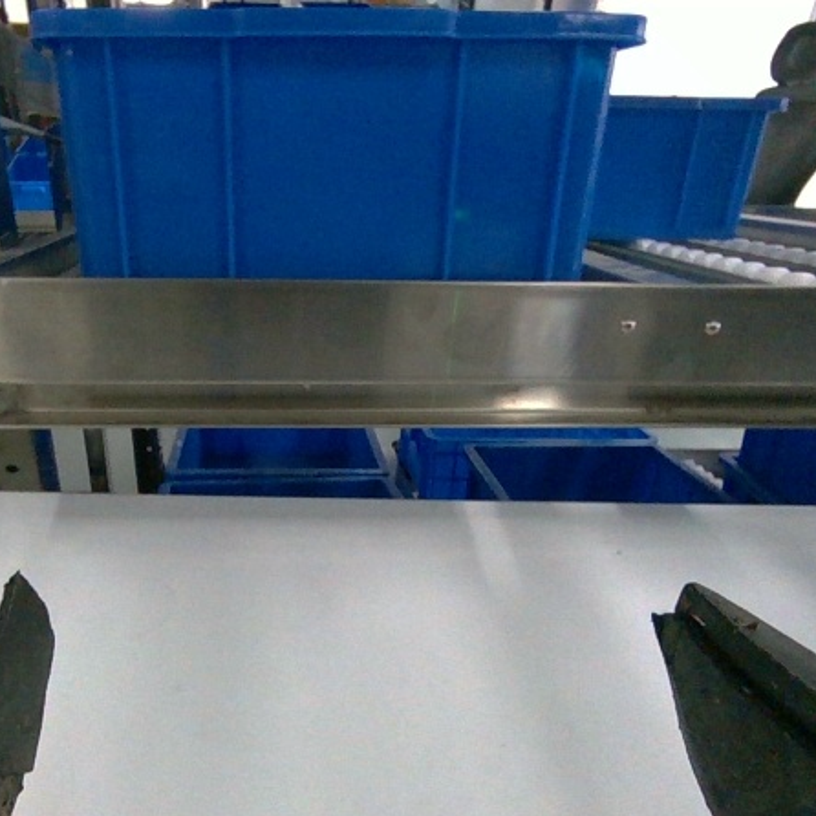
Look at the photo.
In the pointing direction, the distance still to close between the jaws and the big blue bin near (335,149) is 41.0 cm.
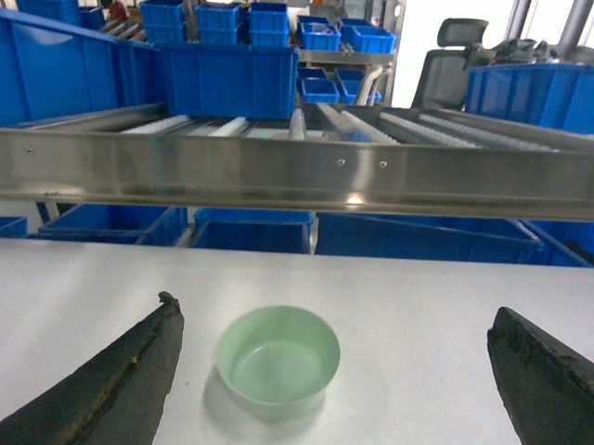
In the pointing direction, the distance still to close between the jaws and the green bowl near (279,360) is 19.9 cm.
